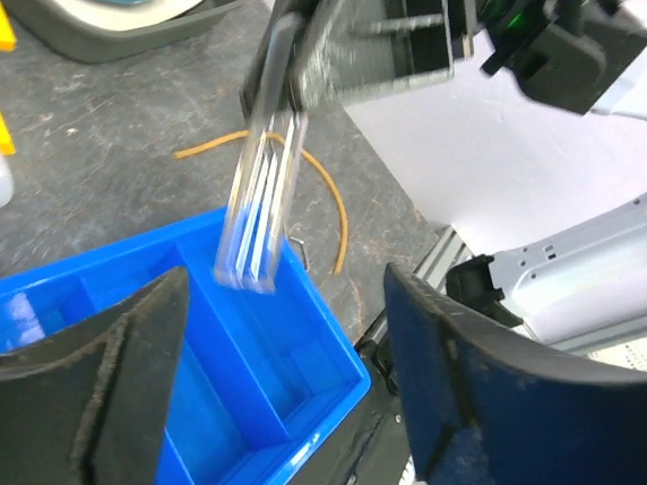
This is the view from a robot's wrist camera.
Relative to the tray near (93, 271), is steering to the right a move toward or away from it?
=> away from
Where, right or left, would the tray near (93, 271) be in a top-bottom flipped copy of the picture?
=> left
